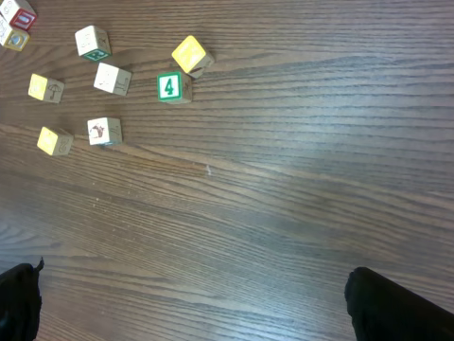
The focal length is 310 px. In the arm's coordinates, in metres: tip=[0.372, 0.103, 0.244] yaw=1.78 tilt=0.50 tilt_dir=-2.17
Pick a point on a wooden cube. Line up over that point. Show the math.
Wooden cube: pixel (175, 89)
Going straight down, the gripper lands at: (284, 186)
Offset right in the picture ≈ -0.115 m
Offset up in the picture ≈ 0.104 m
Picture right, in the arm's axes = (cos(yaw), sin(yaw)) = (cos(1.78), sin(1.78)) = (-0.208, 0.978)
Picture up, in the arm's axes = (-sin(yaw), cos(yaw)) = (-0.978, -0.208)
Move = offset right · picture right + offset up · picture up = -0.115 · (-0.208, 0.978) + 0.104 · (-0.978, -0.208) = (-0.078, -0.134) m
Goal = tip + move = (0.372, 0.103) + (-0.078, -0.134) = (0.294, -0.031) m
Distance to move = √((-0.078)² + (-0.134)²) = 0.155 m
Lined up before the move (within 0.02 m)? 0.155 ≥ 0.02, so no
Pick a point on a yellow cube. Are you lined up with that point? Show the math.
Yellow cube: pixel (194, 58)
Going straight down, the gripper lands at: (284, 186)
Offset right in the picture ≈ -0.093 m
Offset up in the picture ≈ 0.135 m
Picture right, in the arm's axes = (cos(yaw), sin(yaw)) = (cos(1.78), sin(1.78)) = (-0.208, 0.978)
Picture up, in the arm's axes = (-sin(yaw), cos(yaw)) = (-0.978, -0.208)
Move = offset right · picture right + offset up · picture up = -0.093 · (-0.208, 0.978) + 0.135 · (-0.978, -0.208) = (-0.113, -0.119) m
Goal = tip + move = (0.372, 0.103) + (-0.113, -0.119) = (0.259, -0.016) m
Distance to move = √((-0.113)² + (-0.119)²) = 0.164 m
Lined up (within 0.02 m)? 0.164 ≥ 0.02, so no
